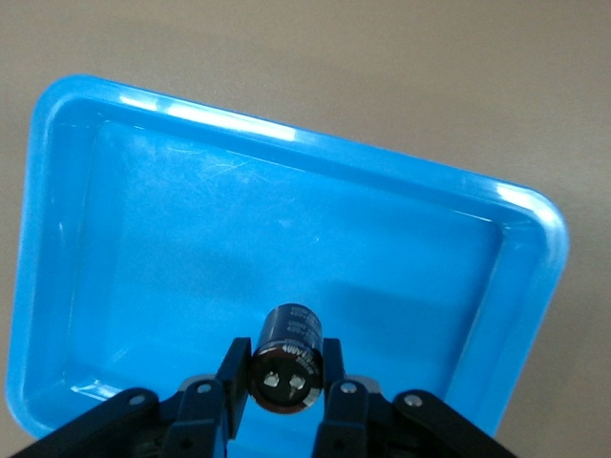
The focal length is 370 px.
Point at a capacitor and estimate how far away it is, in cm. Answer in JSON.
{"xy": [284, 374], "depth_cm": 14.2}
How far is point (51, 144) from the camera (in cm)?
23.3
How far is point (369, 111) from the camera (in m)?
0.23
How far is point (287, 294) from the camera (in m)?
0.26
